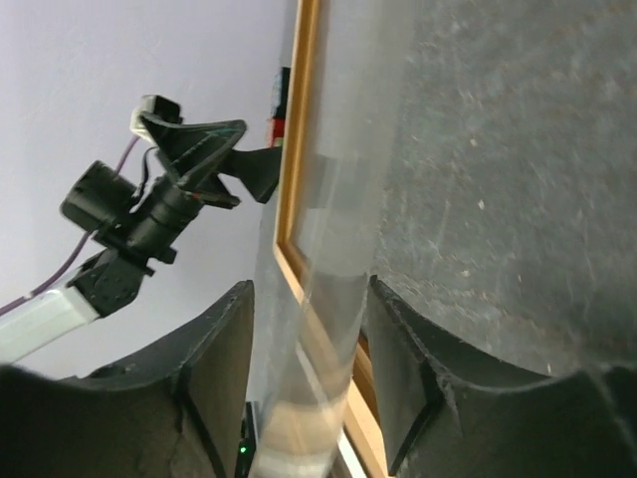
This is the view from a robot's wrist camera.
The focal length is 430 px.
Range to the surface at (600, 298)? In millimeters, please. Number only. 112
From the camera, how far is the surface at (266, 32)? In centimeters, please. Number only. 72.2
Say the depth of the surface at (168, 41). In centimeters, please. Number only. 69.7
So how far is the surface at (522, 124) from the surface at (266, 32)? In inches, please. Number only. 26.6
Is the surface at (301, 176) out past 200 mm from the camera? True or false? true
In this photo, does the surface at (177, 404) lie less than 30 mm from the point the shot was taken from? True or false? false
